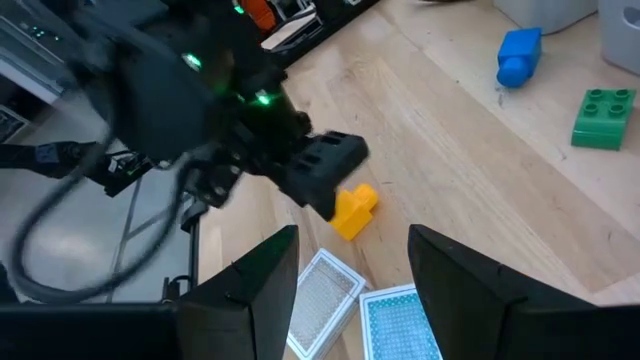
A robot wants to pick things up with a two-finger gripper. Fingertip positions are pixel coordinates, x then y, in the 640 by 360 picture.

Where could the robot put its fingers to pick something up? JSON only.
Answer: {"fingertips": [[491, 67], [548, 65]]}

